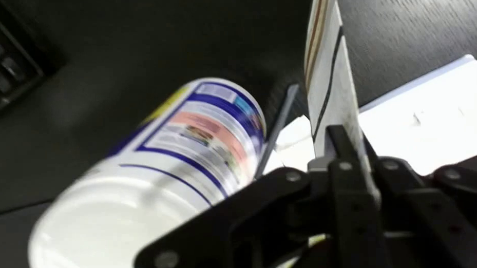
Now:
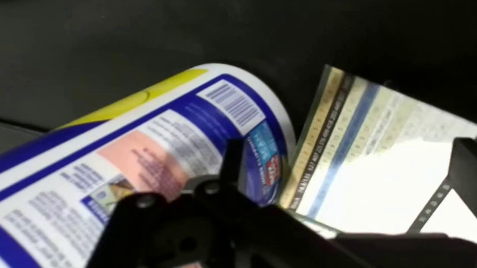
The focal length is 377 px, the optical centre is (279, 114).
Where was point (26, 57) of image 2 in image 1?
[33, 155]
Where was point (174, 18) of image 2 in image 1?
[152, 89]
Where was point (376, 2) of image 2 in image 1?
[271, 45]
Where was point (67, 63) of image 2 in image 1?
[71, 147]
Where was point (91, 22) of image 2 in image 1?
[88, 111]
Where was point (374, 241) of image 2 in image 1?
on the gripper
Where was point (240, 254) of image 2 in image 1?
on the gripper
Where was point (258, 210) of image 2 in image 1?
on the gripper
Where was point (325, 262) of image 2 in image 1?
on the gripper
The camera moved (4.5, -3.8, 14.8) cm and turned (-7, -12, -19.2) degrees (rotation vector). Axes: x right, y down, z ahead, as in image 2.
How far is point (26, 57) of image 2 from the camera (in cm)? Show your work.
Same point in image 1: (33, 155)
Lens distortion: small
Without the rotation = (33, 155) rotated by (7, 12, 19.2) degrees = (139, 45)
Disparity in x = 139 - 26 = 113 px
Pixels from centre = 139 - 279 = -140 px
Depth = (focal length · move right - pixels from centre · move ahead) / disparity = (377 · 4.5 - (-140) · 14.8) / 113 = (1696.5 - (-2072)) / 113 = 3768.5 / 113 = 33.3 cm
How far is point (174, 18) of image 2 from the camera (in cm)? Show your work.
Same point in image 1: (152, 89)
Lens distortion: small
Without the rotation = (152, 89) rotated by (7, 12, 19.2) degrees = (254, 18)
Disparity in x = 254 - 174 = 80 px
Pixels from centre = 254 - 279 = -25 px
Depth = (focal length · move right - pixels from centre · move ahead) / disparity = (377 · 4.5 - (-25) · 14.8) / 80 = (1696.5 - (-370)) / 80 = 2066.5 / 80 = 25.8 cm
